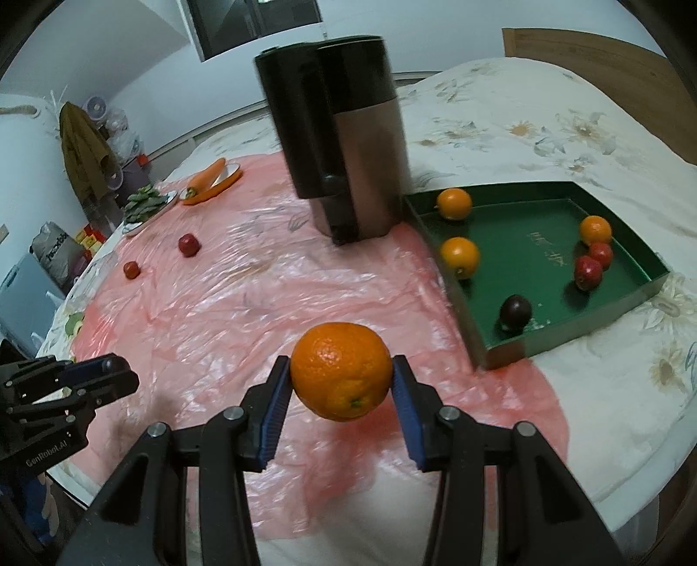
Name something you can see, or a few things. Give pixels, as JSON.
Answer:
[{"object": "green tray", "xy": [645, 294]}, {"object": "floral bedsheet", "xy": [545, 126]}]

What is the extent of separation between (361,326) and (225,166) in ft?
2.229

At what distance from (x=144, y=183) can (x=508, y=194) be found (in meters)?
2.492

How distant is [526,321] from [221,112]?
224.0cm

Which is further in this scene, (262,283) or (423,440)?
(262,283)

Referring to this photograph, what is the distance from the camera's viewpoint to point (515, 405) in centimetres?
12.1

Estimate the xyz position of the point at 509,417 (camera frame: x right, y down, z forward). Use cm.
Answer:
(9.5, 7.1, 11.7)

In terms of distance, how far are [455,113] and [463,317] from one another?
737 mm

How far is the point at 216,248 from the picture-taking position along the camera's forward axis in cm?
34.5

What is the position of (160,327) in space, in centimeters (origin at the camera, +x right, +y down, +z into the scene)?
(-20.8, 4.1, 25.6)

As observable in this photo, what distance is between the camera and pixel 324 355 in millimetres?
101

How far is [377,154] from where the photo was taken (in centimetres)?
25.2

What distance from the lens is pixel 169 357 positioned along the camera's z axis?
0.215m

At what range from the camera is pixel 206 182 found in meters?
0.531

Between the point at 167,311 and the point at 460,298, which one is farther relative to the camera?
the point at 167,311

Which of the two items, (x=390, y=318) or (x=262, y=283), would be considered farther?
(x=262, y=283)

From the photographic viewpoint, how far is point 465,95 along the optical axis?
63.5cm

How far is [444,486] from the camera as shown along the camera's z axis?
4.8cm
